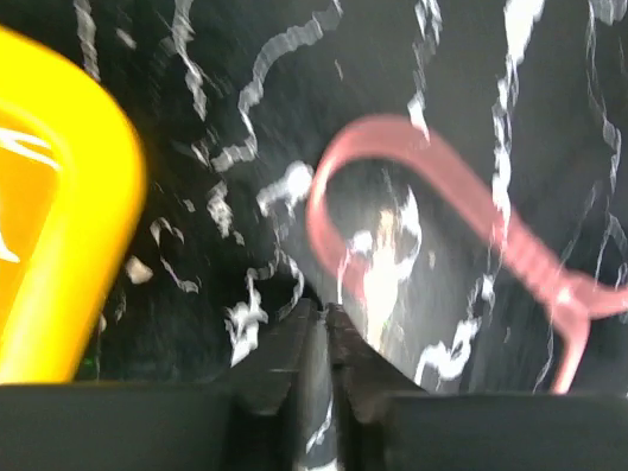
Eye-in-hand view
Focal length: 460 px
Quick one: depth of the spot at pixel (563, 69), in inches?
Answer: It's about 6.7in away.
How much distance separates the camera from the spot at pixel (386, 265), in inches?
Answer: Roughly 6.4in.
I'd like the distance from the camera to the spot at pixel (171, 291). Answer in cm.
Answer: Maybe 14.1cm.
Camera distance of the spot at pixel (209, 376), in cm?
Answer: 14.9cm, roughly.
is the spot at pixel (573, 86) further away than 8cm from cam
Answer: Yep
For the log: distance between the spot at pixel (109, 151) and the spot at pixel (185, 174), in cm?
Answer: 6.4cm
